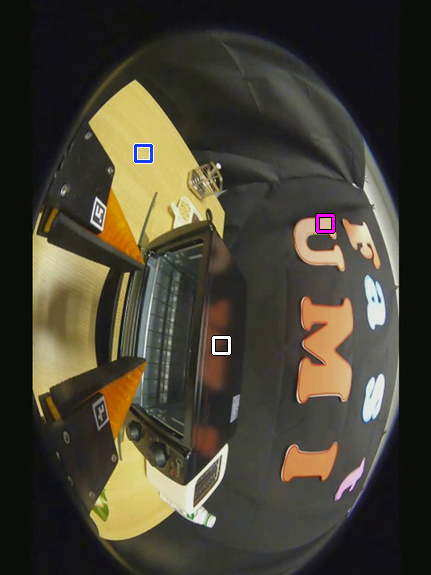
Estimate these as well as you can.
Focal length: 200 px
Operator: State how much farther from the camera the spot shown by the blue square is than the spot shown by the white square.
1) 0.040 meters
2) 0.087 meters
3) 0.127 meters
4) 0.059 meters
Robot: 3
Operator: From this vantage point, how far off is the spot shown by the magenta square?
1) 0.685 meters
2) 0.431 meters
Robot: 1
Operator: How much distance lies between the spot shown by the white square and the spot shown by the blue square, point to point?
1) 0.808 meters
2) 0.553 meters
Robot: 2
